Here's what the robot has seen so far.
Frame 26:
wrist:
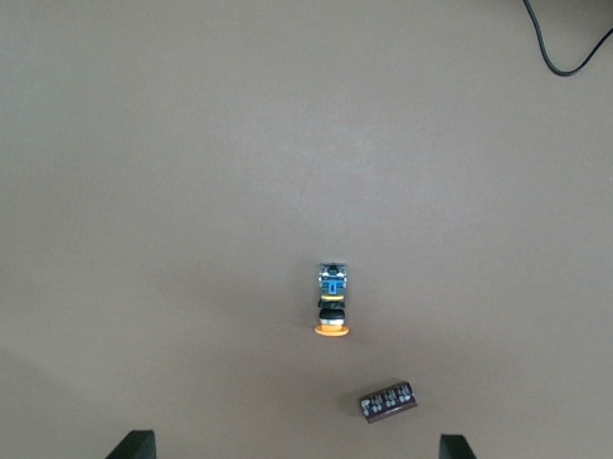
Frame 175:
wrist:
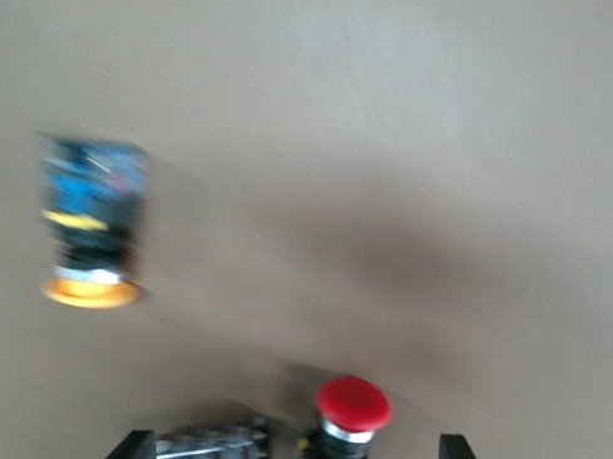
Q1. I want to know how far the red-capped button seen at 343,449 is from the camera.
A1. 248 mm

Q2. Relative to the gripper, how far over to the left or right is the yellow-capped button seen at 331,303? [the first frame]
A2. right: 12 mm

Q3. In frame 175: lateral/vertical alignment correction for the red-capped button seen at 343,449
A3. right: 16 mm / down: 42 mm

